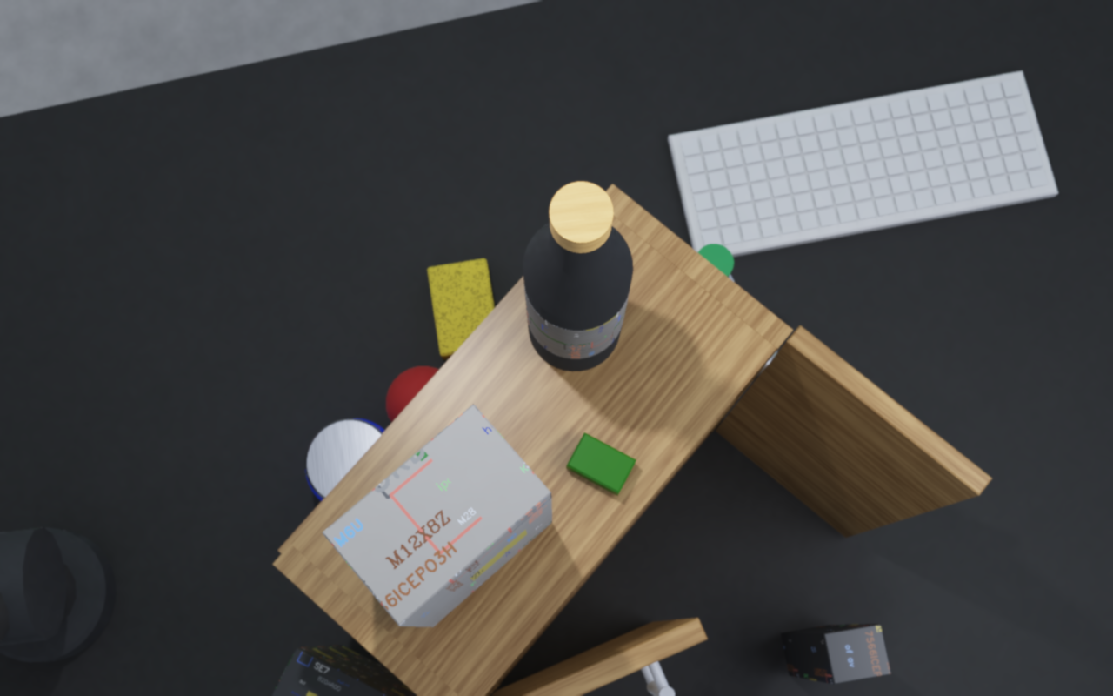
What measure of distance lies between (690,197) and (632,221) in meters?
0.404

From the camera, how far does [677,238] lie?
2.748 ft

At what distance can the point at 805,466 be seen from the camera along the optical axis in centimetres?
106.0

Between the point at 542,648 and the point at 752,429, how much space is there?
11.00 inches

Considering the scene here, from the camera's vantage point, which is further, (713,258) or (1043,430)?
(1043,430)

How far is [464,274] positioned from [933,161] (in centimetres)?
46.7

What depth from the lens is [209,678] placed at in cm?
114.7

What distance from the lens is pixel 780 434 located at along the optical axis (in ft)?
3.387

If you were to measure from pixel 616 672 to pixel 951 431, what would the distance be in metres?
0.548

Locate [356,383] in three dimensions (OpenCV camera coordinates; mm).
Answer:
(-189, 33, 1206)

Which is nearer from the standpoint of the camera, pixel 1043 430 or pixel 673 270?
pixel 673 270

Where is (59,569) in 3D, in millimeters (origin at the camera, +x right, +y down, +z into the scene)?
(-413, 184, 1059)

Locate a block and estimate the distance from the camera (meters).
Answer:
(601, 464), 0.790 meters

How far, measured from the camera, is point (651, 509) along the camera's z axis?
118.0cm

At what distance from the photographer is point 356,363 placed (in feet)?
3.969

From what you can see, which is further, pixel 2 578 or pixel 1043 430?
pixel 1043 430

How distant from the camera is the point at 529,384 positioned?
32.17 inches

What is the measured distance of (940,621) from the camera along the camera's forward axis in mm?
1158
